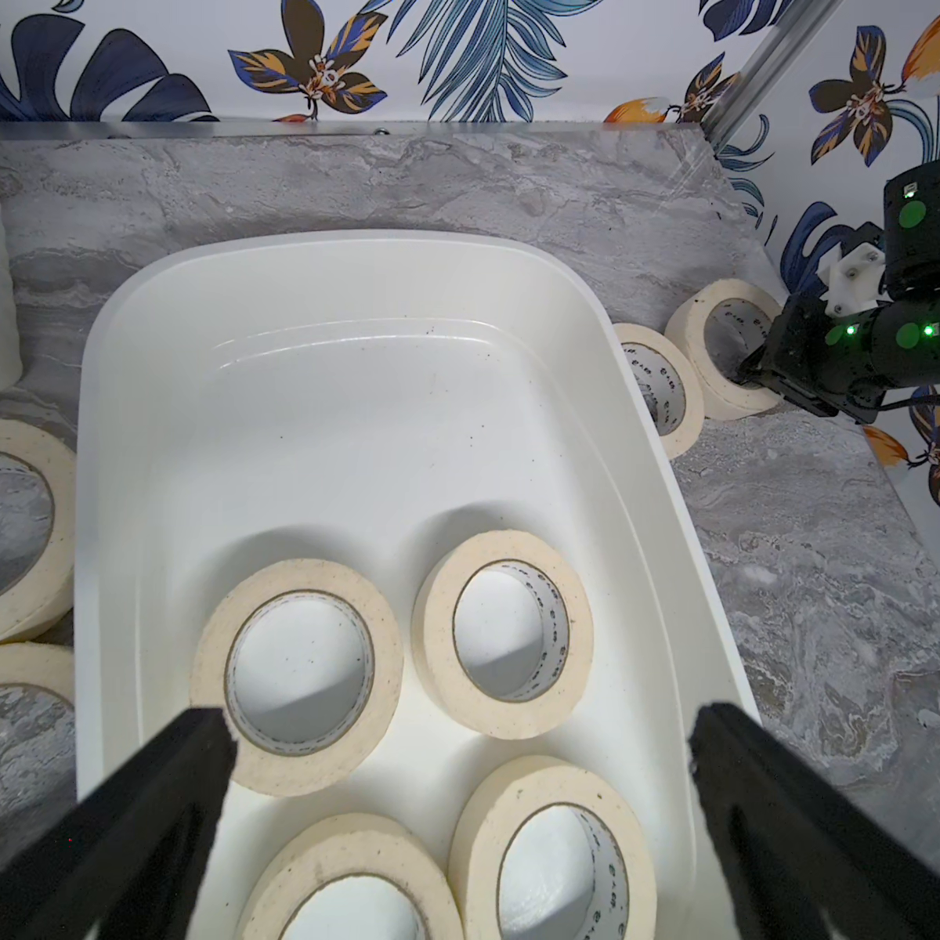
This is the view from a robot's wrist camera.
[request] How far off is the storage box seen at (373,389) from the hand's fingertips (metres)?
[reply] 0.324 m
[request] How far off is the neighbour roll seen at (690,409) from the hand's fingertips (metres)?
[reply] 0.398 m
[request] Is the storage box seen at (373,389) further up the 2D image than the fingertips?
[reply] yes
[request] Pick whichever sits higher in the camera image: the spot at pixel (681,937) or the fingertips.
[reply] the fingertips
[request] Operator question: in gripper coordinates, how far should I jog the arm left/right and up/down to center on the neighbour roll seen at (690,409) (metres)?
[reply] right by 0.191 m, down by 0.087 m
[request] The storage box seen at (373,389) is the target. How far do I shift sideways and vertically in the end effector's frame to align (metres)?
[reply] left by 0.067 m, down by 0.060 m
